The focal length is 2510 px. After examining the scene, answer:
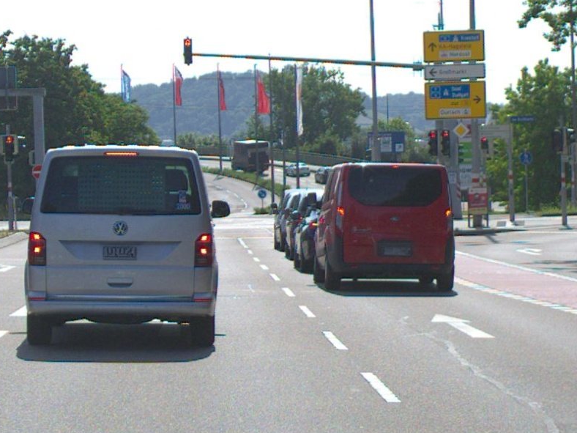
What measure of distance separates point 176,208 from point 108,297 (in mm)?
1042

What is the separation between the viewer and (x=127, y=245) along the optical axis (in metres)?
23.4

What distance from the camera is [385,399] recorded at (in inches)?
711

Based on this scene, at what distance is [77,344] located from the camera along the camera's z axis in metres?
23.8

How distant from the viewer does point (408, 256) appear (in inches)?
1505

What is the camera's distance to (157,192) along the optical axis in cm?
2350

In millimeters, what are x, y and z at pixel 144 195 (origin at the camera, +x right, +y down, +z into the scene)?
(-1346, -188, 23458)

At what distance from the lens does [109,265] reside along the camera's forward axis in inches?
921

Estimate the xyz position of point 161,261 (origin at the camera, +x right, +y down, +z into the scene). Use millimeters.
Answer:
(-1186, 422, 23358)

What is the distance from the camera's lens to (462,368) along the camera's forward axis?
69.7 feet

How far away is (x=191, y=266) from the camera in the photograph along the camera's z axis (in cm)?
2341

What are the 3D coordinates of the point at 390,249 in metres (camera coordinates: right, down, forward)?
(1.56, 0.49, 38.19)

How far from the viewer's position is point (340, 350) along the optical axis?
77.1 feet
